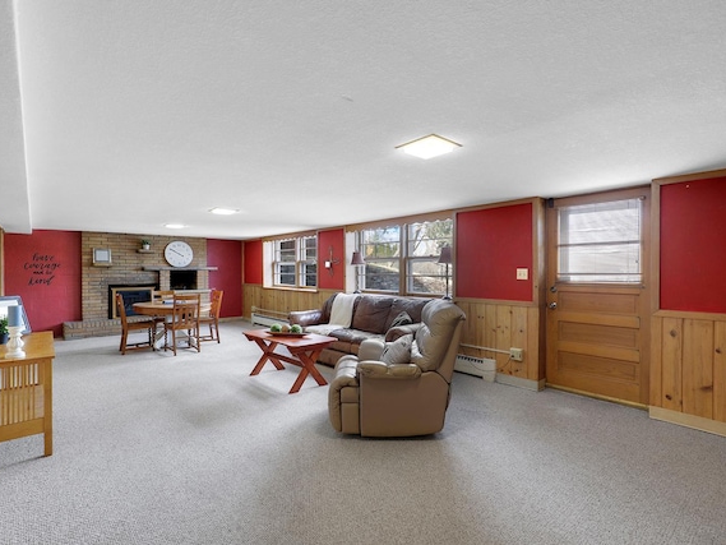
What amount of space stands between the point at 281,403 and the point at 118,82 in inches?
113

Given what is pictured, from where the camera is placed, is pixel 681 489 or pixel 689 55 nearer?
pixel 689 55

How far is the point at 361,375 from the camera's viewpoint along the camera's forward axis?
286 centimetres

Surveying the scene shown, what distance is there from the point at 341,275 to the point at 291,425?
3.75 metres

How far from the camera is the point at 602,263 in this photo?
152 inches

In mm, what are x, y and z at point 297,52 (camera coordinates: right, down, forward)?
(-239, -799, 1377)

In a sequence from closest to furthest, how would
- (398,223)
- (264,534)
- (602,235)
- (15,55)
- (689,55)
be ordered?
(15,55)
(689,55)
(264,534)
(602,235)
(398,223)

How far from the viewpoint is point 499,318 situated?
4.45 m

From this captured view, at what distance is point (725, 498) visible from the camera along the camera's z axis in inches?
86.2

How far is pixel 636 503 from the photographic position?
2.12 meters

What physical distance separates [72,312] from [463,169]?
25.4ft

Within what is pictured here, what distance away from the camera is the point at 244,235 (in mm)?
8316

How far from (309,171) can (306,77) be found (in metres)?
1.48

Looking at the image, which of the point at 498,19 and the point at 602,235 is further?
the point at 602,235

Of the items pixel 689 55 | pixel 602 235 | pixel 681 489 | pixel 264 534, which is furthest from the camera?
pixel 602 235

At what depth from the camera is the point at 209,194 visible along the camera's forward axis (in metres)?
3.85

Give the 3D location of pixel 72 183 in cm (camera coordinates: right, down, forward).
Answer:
(-254, -78, 325)

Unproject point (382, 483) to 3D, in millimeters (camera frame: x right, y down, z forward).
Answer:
(111, 1255, 2267)

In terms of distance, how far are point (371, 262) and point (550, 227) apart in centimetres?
281

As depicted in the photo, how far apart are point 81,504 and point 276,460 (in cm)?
107

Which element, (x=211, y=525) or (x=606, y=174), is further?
(x=606, y=174)

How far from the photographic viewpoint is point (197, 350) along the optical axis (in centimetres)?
583

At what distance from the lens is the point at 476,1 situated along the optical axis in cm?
113
